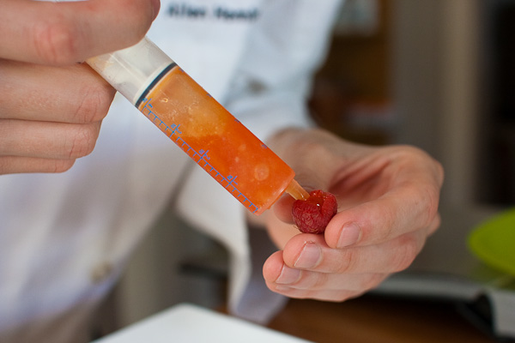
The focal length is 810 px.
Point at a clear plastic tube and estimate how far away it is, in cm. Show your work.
Pixel: (198, 125)
Opposite edges: (111, 53), (306, 197)
Size in the image = √((306 − 111)² + (197 − 53)²) = 242 px
Actual size ≈ 10.7 cm
Depth = focal length × actual size ÷ size in the image = 810 × 10.7 ÷ 242 = 35.8 cm
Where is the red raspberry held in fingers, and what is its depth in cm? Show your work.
Pixel: (314, 212)
Opposite edges: (297, 226), (334, 195)
Size in the image = √((334 − 297)² + (226 − 195)²) = 48 px
Actual size ≈ 2.2 cm
Depth = focal length × actual size ÷ size in the image = 810 × 2.2 ÷ 48 = 37.1 cm
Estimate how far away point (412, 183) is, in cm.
38.0
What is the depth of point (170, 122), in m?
0.354
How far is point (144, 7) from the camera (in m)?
0.328
